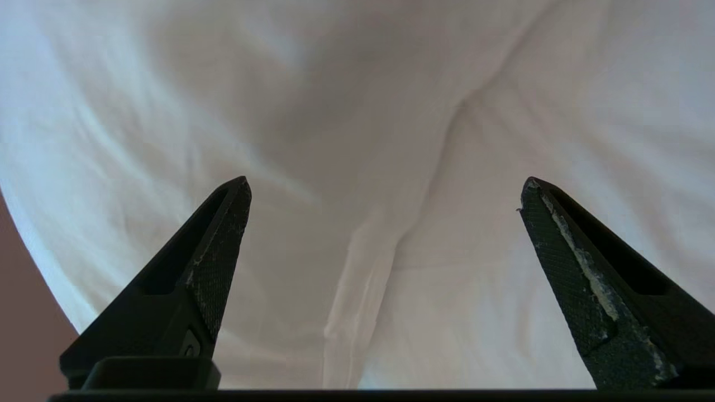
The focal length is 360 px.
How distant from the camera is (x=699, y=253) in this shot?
161 mm

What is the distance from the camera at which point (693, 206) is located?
15.9 centimetres

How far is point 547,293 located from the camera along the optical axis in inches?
8.13

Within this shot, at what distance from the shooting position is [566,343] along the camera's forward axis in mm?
206
